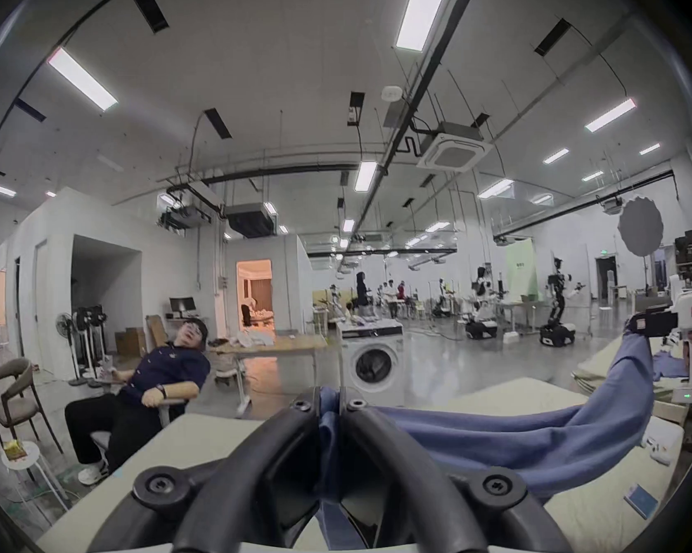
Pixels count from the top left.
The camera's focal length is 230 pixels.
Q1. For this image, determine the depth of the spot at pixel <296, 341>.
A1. 2.20 m.

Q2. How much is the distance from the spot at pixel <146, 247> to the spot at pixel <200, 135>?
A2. 3.16 m.

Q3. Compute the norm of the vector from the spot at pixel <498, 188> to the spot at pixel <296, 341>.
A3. 5.64 m.

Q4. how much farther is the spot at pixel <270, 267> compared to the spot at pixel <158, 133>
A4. 3.28 m.

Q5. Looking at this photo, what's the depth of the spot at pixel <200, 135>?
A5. 4.53 m.

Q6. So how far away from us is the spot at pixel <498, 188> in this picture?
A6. 4.71 m.

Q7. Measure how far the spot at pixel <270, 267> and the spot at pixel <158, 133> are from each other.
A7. 5.22 m.

